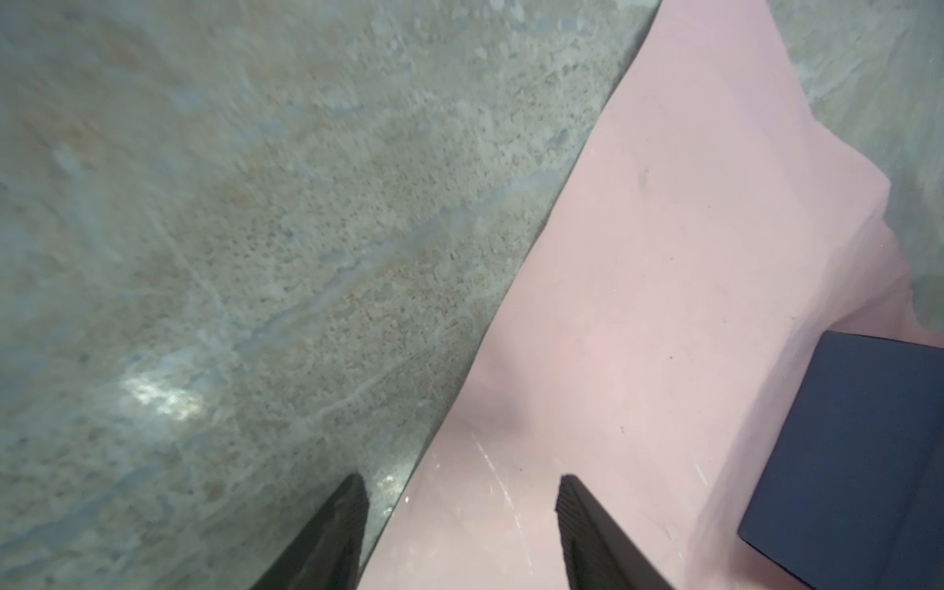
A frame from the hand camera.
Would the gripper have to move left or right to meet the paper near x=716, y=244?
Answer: The answer is right.
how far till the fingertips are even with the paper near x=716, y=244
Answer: Around 7.9 centimeters to go.
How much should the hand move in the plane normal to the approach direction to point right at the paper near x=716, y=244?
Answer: It's 11.3 centimeters to the right and 4.4 centimeters up.
